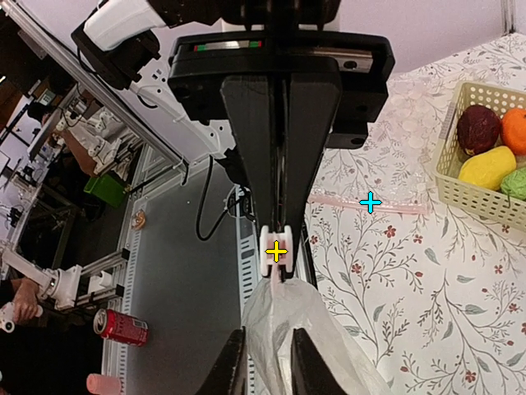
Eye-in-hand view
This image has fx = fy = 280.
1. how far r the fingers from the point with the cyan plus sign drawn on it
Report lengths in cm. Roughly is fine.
39cm
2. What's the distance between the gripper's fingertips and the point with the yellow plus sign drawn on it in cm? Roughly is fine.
3cm
